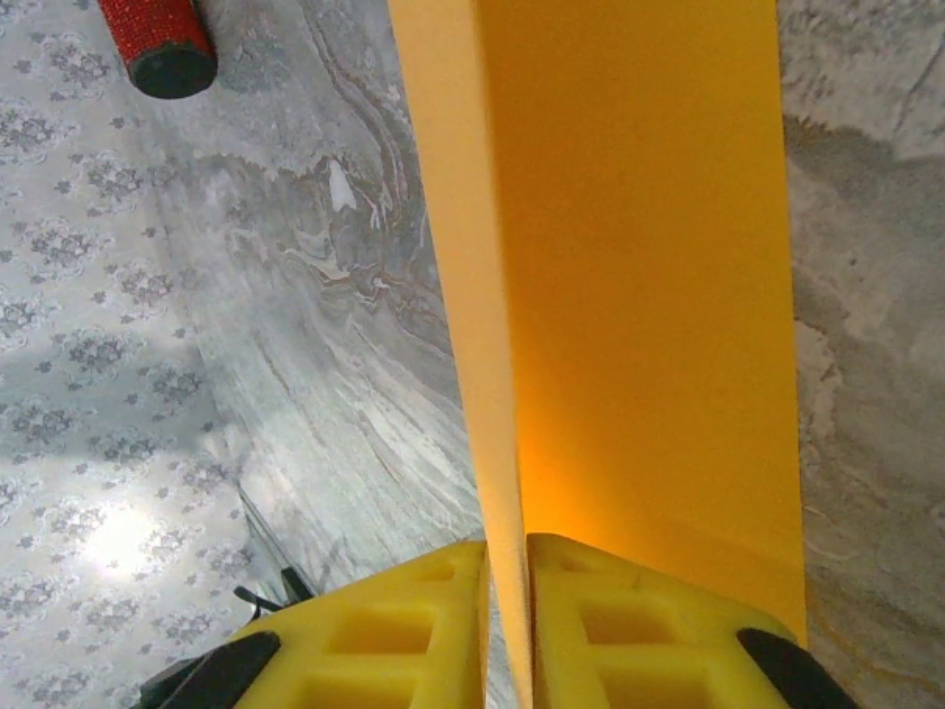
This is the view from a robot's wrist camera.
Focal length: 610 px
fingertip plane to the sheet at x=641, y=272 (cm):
3
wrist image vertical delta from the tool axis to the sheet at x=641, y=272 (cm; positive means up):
4
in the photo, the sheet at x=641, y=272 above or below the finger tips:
above
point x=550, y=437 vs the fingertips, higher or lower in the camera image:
higher
